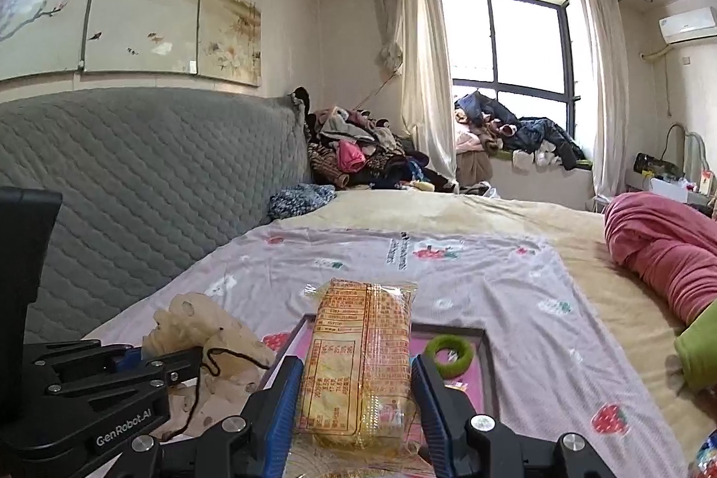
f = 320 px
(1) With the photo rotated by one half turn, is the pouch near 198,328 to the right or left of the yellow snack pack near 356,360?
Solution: Right
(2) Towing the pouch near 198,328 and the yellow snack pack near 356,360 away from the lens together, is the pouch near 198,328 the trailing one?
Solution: No
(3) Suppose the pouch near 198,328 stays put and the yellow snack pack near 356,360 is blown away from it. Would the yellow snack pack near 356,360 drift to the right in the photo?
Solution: Yes
